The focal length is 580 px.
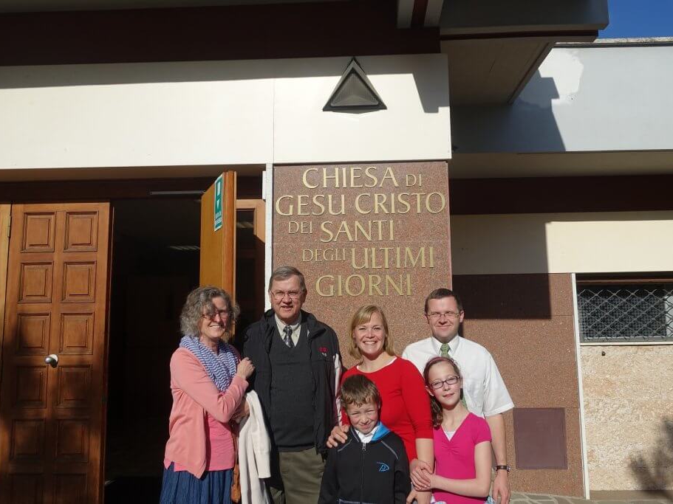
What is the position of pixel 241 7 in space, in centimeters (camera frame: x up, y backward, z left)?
(190, -448, 74)

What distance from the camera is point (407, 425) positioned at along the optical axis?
8.71 ft

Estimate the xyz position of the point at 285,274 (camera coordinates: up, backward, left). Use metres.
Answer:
(-0.12, -3.00, 0.26)

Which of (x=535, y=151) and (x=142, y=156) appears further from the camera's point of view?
(x=535, y=151)

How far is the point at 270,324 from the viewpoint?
3072mm

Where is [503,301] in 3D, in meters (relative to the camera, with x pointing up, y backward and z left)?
(-0.52, -5.99, -1.75)

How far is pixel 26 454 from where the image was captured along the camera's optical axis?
4.50 metres

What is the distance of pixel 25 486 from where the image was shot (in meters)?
4.47

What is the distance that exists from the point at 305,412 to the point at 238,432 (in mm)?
339

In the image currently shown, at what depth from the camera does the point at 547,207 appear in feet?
19.9

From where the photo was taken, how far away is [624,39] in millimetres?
5515

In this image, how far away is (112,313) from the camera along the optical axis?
410 inches

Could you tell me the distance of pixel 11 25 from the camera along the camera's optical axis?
4584mm

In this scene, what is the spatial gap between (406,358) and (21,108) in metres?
3.52

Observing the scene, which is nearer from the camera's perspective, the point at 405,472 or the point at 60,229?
the point at 405,472

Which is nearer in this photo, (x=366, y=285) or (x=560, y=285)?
(x=366, y=285)

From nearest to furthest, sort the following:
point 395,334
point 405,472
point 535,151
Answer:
point 405,472 → point 395,334 → point 535,151

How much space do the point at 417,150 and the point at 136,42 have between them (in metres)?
2.33

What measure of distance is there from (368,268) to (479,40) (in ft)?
6.32

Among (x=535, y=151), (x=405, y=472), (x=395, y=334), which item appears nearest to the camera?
(x=405, y=472)

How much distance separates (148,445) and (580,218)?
247 inches

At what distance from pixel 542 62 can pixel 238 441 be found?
4.31 meters

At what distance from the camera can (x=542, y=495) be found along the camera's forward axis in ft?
18.6
